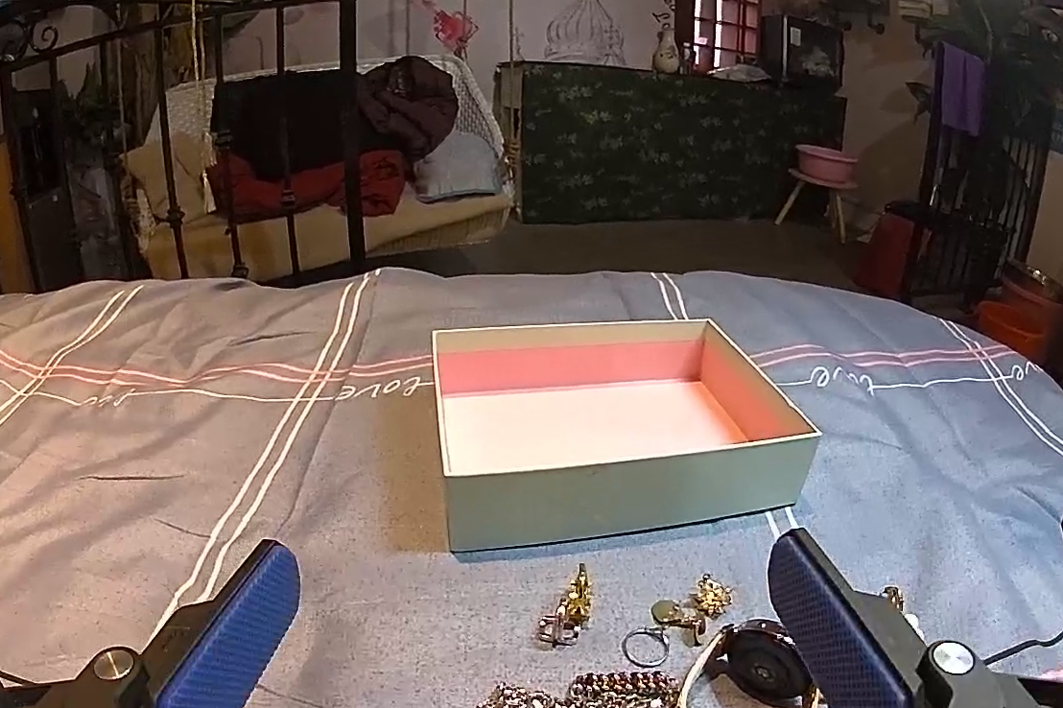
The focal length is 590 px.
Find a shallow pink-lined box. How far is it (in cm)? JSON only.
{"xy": [584, 428], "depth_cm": 37.8}
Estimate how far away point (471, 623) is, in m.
0.238
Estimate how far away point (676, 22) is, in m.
2.708
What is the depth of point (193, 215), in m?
1.330
